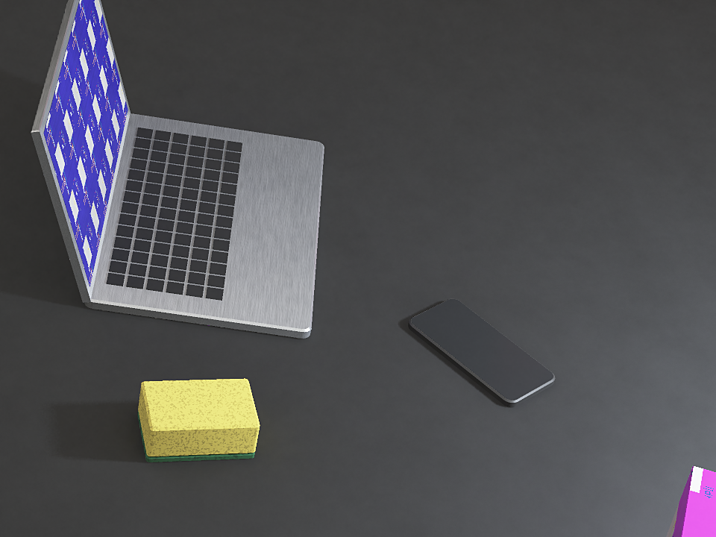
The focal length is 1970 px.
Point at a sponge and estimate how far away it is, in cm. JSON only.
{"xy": [198, 420], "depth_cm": 170.1}
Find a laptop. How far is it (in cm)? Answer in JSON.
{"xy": [174, 200], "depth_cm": 198.5}
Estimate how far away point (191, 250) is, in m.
1.93
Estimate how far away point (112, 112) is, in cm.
201.2
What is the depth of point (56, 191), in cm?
176.8
